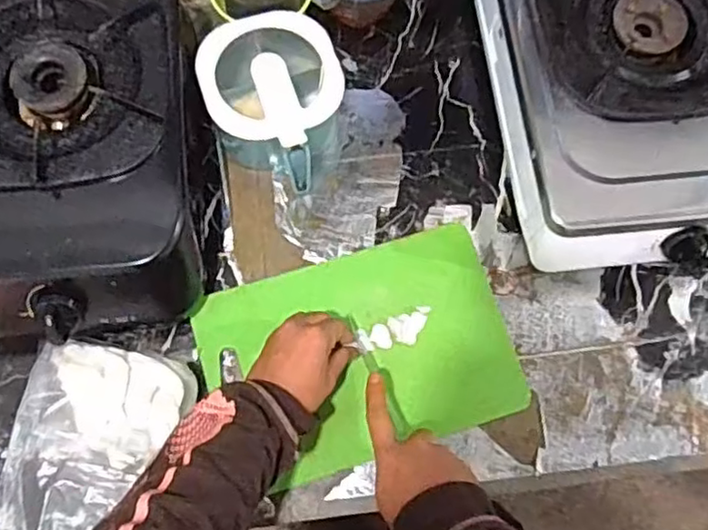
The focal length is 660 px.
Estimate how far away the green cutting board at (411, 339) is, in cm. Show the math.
Edges: (207, 390), (493, 296)
True span ~ 30.1 cm
Span in pixels = sqrt((493 - 207)**2 + (390 - 296)**2) = 301 px
Depth = focal length * true span / span in pixels = 660 * 30.1 / 301 = 66.0 cm
